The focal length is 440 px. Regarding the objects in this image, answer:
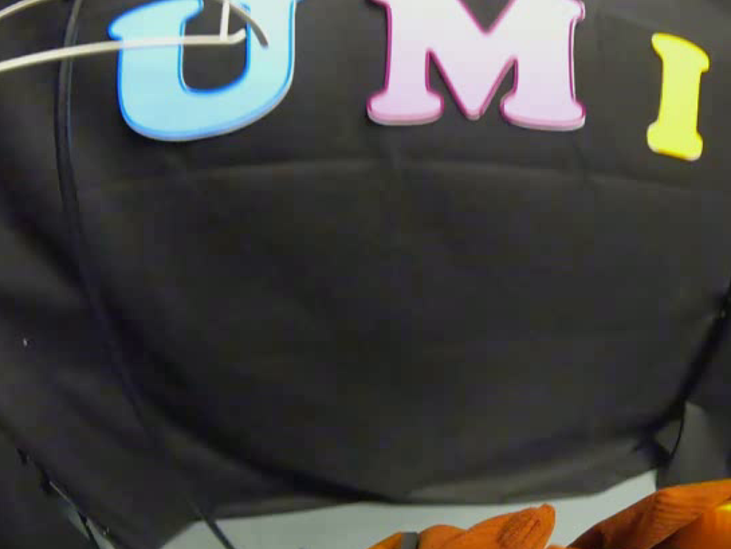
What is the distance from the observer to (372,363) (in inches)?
29.12

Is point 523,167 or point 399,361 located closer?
point 523,167

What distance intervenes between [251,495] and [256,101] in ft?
3.065

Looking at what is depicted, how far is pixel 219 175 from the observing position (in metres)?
0.611

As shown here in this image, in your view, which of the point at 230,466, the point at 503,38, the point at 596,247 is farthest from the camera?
the point at 230,466

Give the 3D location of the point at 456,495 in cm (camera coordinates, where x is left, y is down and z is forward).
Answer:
(-20.5, 58.7, 86.5)

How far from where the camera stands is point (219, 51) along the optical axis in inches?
20.98

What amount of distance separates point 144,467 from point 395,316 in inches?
26.79

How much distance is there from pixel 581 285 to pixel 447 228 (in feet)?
0.902

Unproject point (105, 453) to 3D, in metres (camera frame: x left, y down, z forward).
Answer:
(0.598, 0.411, 0.750)

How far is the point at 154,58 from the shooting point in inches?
20.43

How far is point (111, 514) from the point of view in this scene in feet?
2.592

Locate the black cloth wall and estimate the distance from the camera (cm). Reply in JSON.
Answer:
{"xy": [395, 304], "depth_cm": 69.5}

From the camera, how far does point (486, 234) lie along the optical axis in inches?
25.37

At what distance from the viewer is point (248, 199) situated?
629 mm

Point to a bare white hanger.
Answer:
[87,42]

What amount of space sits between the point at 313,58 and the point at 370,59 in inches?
3.23

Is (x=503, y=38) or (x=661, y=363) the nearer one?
(x=503, y=38)

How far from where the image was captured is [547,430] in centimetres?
82.9
